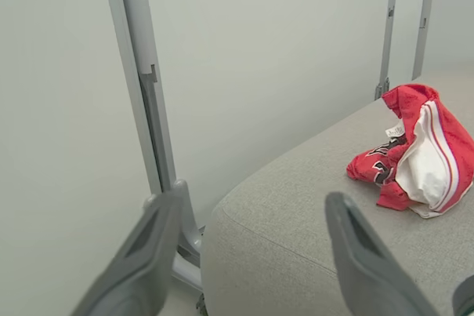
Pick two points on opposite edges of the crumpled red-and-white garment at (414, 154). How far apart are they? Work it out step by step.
True span ≈ 14.1 cm
Edges: (380, 190), (453, 115)
Span in the image = sqrt((453 - 380)^2 + (190 - 115)^2) = 105 px
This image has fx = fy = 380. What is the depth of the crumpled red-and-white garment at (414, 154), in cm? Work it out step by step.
Distance from the camera = focal length * true span / span in the image = 380 * 14.1 / 105 = 51.0 cm
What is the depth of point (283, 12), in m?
0.977
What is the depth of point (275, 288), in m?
0.502
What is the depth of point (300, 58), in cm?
109.8
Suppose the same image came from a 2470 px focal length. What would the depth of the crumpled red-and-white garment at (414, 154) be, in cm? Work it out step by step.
Distance from the camera = focal length * true span / span in the image = 2470 * 14.1 / 105 = 331.7 cm
